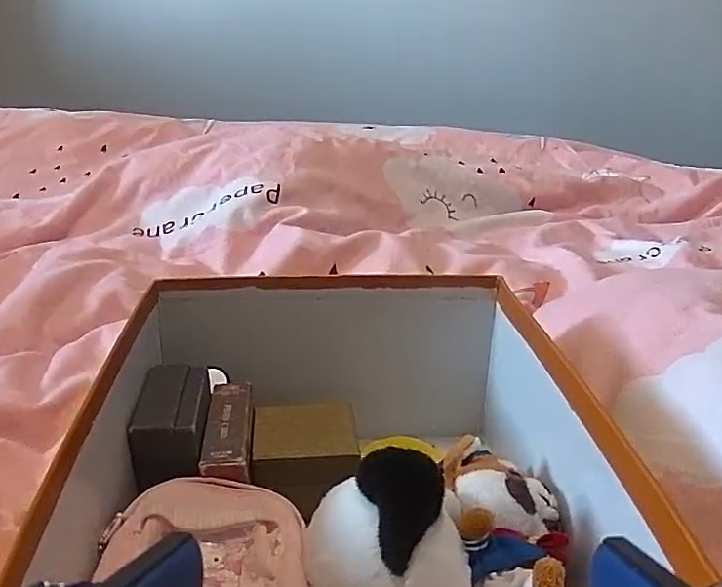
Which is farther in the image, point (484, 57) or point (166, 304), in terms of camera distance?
point (484, 57)

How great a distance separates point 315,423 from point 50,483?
18.8 cm

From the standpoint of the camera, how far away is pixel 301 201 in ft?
2.621

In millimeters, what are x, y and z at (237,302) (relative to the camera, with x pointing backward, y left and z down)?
(-440, 75, 5)

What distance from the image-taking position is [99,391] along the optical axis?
0.307 meters

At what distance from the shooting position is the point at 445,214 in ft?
3.146

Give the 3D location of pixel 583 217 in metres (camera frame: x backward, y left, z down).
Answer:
(-1.027, -0.321, -0.114)

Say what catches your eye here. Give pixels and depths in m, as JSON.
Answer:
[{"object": "orange box", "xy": [76, 457], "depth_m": 0.261}, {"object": "gold box", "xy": [307, 443], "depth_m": 0.386}, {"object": "smaller plush", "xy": [515, 506], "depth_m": 0.318}, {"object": "pink pouch", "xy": [227, 555], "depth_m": 0.286}]

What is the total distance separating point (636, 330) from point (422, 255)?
1.045 ft

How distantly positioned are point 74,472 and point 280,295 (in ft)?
0.672

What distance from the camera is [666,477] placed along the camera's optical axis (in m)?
0.304

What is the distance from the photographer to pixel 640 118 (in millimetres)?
2030

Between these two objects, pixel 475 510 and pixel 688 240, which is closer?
pixel 475 510

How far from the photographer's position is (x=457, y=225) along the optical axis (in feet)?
3.001

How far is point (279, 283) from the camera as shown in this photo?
0.440m

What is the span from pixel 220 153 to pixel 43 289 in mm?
342

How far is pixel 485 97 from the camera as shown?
81.37 inches

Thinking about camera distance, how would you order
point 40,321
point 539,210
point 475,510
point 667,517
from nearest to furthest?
point 667,517 < point 475,510 < point 40,321 < point 539,210
